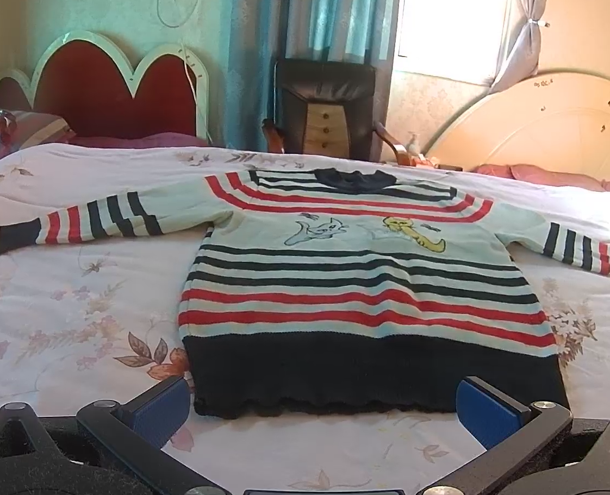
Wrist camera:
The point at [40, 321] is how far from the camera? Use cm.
The depth is 37.0 cm.

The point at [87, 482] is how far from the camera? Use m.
Estimated at 0.057 m.

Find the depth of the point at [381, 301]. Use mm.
Estimated at 429 mm.

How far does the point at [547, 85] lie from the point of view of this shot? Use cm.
Around 172.5 cm.

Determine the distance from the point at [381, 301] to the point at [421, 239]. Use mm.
The distance is about 171 mm.

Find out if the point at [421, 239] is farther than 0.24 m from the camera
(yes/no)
yes

